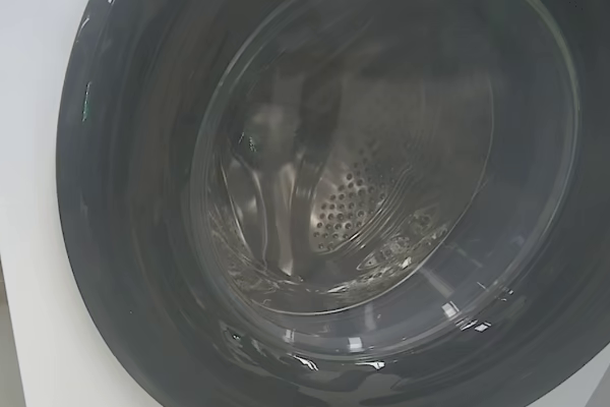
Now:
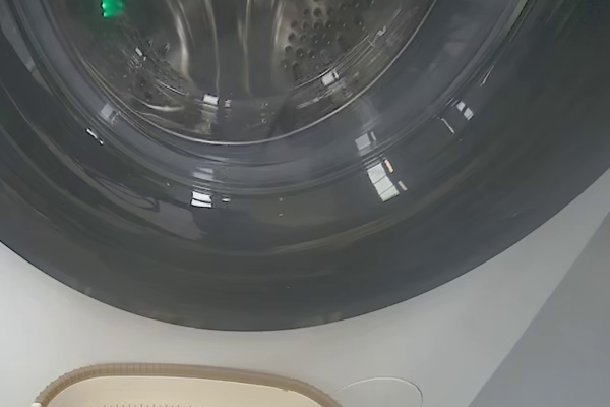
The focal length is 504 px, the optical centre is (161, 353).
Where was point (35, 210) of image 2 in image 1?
[198, 379]
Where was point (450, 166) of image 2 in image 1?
[503, 328]
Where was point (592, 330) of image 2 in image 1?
out of view
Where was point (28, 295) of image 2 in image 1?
out of view
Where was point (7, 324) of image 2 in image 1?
out of view
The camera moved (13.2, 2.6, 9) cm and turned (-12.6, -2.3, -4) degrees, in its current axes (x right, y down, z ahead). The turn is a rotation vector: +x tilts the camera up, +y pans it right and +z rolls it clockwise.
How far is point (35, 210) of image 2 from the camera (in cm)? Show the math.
Match in image 1: (198, 379)
Lens distortion: small
With the camera's turn undone = (198, 379) rotated by (12.6, 2.3, 4) degrees = (221, 271)
Shift in x = 221 - 35 = 186 px
Pixels from centre = 221 - 161 = 60 px
Depth = (focal length * move right - pixels from centre * move ahead) / shift = (504 * 13.2 - 60 * 9) / 186 = (6652.8 - 540) / 186 = 6112.8 / 186 = 32.9 cm
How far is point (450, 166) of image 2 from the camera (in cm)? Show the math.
Match in image 1: (503, 328)
Lens distortion: small
With the camera's turn undone = (503, 328) rotated by (12.6, 2.3, 4) degrees = (550, 238)
Shift in x = 550 - 450 = 100 px
Pixels from centre = 550 - 161 = 389 px
Depth = (focal length * move right - pixels from centre * move ahead) / shift = (504 * 13.2 - 389 * 9) / 100 = (6652.8 - 3501) / 100 = 3151.8 / 100 = 31.5 cm
